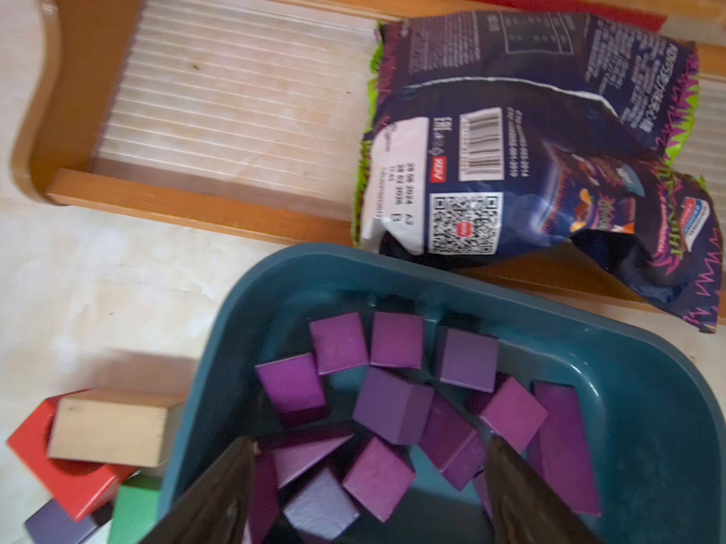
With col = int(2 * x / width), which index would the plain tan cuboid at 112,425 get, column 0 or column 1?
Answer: column 0
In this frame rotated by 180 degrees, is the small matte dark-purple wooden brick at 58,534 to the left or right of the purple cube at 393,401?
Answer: right
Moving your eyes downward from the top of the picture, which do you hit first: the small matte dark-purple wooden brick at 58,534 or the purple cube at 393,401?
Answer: the purple cube
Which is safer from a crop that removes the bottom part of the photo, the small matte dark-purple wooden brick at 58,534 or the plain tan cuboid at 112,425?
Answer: the plain tan cuboid
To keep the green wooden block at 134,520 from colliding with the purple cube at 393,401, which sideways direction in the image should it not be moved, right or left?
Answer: right
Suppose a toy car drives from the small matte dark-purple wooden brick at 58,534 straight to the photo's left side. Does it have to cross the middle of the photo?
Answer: no
